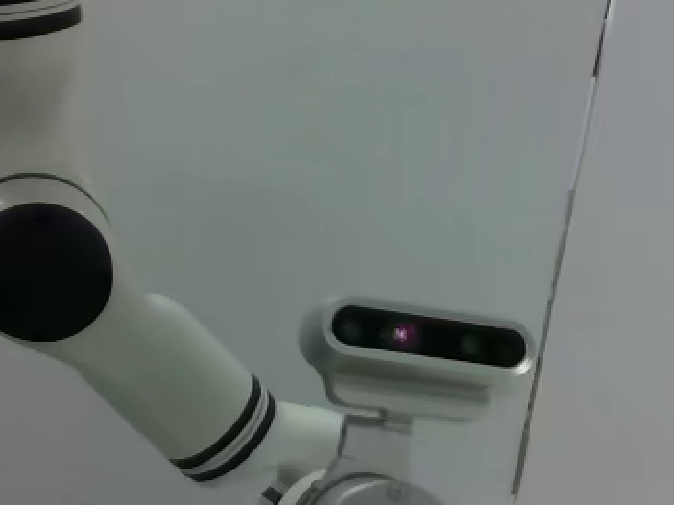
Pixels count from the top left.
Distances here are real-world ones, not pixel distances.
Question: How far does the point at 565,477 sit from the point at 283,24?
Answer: ~36.3cm

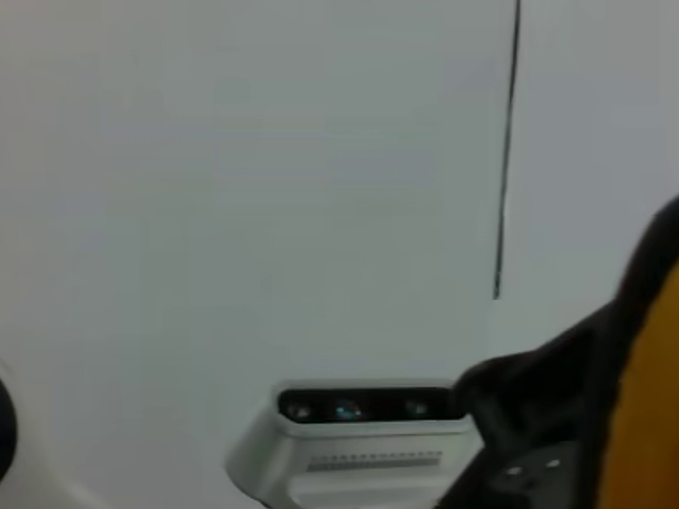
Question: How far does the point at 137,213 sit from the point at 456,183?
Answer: ~21.6cm

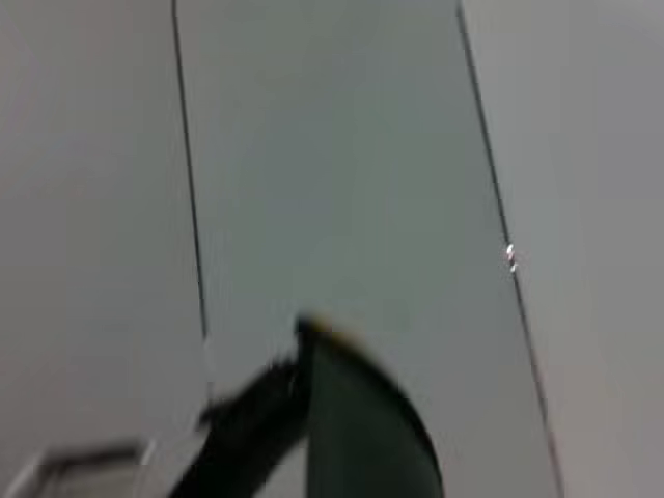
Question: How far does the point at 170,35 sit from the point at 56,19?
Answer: ~12.8cm

